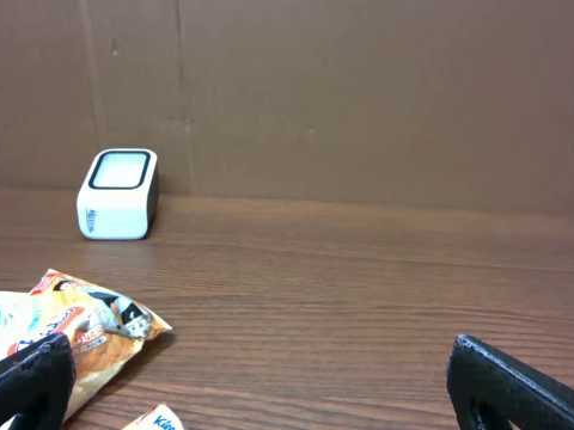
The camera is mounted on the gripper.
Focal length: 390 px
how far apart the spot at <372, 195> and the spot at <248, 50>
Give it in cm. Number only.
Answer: 29.2
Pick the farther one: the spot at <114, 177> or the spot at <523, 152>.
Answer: spot at <523, 152>
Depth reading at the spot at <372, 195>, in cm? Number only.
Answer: 63.5
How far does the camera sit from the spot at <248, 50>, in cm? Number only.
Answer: 54.3
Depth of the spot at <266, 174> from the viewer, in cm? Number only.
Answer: 62.4
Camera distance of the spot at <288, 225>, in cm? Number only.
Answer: 55.7
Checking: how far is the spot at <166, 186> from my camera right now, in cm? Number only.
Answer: 63.9
